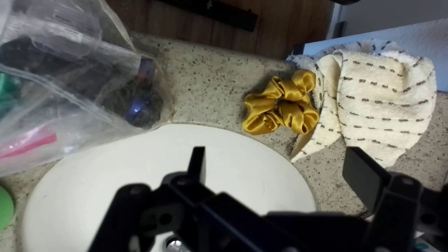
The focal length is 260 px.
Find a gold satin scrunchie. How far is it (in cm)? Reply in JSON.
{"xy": [291, 112], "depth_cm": 30.7}
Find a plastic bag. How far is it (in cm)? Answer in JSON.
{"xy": [86, 97], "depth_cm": 17.7}
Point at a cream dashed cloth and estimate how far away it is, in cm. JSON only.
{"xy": [373, 93], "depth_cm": 30.9}
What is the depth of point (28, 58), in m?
0.22
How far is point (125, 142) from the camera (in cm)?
32.1
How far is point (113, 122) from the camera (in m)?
0.21
